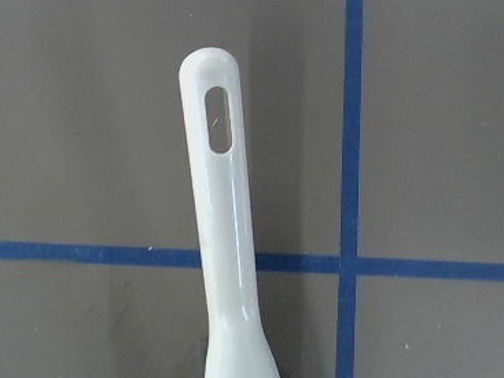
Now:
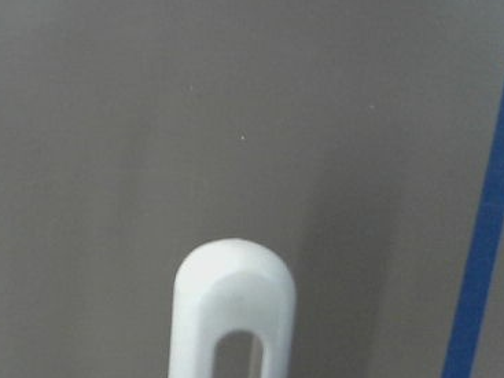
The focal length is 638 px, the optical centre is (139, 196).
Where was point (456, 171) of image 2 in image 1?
[324, 10]
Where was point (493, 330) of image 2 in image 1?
[368, 110]
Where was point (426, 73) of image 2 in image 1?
out of view
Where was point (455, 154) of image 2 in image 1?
out of view
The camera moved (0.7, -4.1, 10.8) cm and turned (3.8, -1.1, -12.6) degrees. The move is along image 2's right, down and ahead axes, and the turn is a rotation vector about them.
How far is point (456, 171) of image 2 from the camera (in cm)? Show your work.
Same point in image 1: (324, 10)
Lens distortion: small
Corrected for the turn = (324, 10) rotated by (-3.8, 1.1, 12.6) degrees = (366, 99)
Shift in x = 366 - 456 = -90 px
Pixels from centre = 366 - 139 = 227 px
Depth = (focal length × move right - pixels from centre × move ahead) / shift = (638 × 0.7 - 227 × 10.8) / (-90) = (446.6 - 2451.6) / (-90) = -2005 / (-90) = 22.3 cm
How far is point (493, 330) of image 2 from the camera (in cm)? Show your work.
Same point in image 1: (368, 110)
Lens distortion: small
Corrected for the turn = (368, 110) rotated by (-3.8, 1.1, 12.6) degrees = (390, 205)
Shift in y = 205 - 330 = -125 px
Pixels from centre = 205 - 196 = 9 px
Depth = (focal length × move down - pixels from centre × move ahead) / shift = (638 × (-4.1) - 9 × 10.8) / (-125) = (-2615.8 - 97.2) / (-125) = -2713 / (-125) = 21.7 cm
